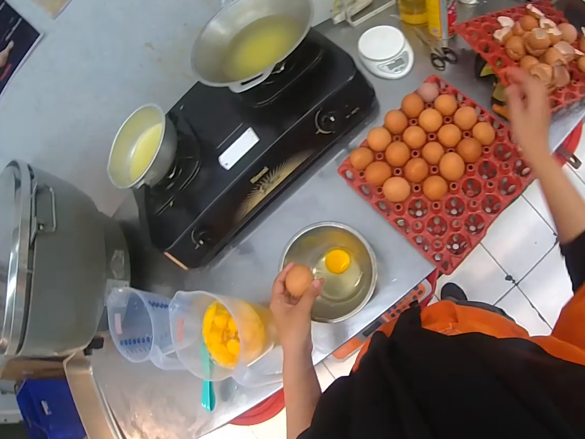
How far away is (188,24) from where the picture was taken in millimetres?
824

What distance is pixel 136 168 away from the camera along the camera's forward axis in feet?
2.313

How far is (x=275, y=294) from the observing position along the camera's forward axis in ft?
1.651

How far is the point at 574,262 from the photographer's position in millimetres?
318

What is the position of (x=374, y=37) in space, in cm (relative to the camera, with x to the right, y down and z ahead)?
(17.5, -42.1, 65.1)

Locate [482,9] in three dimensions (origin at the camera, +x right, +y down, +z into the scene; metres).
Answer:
(0.479, -0.563, 0.620)

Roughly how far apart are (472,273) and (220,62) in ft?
4.171

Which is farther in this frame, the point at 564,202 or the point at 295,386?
the point at 295,386

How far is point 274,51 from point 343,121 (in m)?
0.238

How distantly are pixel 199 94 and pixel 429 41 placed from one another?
1.852ft

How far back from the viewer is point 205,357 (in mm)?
630

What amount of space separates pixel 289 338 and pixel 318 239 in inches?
7.95

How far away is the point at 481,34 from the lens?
0.521 meters

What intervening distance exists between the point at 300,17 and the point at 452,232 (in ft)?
1.645

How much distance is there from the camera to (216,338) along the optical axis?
577 mm

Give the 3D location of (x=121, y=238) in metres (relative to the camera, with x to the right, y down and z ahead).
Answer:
(-0.475, 0.059, 0.804)

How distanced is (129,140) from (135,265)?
361mm

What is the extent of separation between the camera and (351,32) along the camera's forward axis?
0.742 meters

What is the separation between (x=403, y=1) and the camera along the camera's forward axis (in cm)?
60.3
